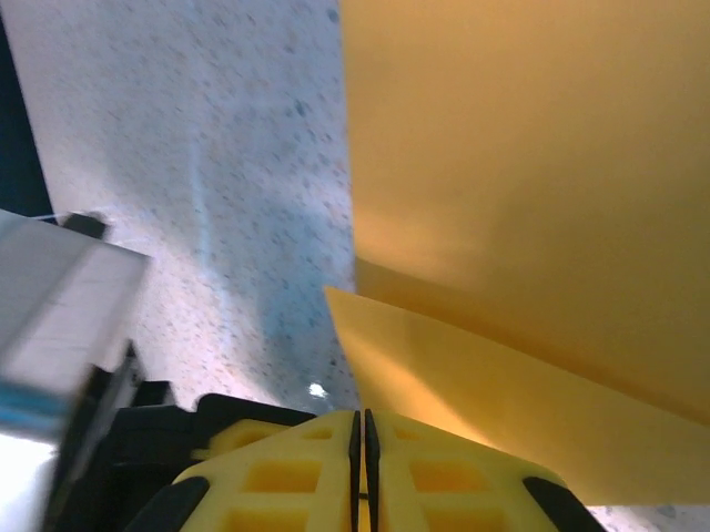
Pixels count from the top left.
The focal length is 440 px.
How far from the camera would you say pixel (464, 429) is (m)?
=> Looks like 0.103 m.
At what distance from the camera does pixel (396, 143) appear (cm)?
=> Roughly 10.1 cm.
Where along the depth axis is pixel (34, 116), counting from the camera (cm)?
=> Pixel (34, 116) sits about 46.8 cm away.
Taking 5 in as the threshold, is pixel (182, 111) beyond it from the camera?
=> yep
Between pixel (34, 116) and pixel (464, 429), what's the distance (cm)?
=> Just about 56.2 cm.
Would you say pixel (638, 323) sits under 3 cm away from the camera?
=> nope
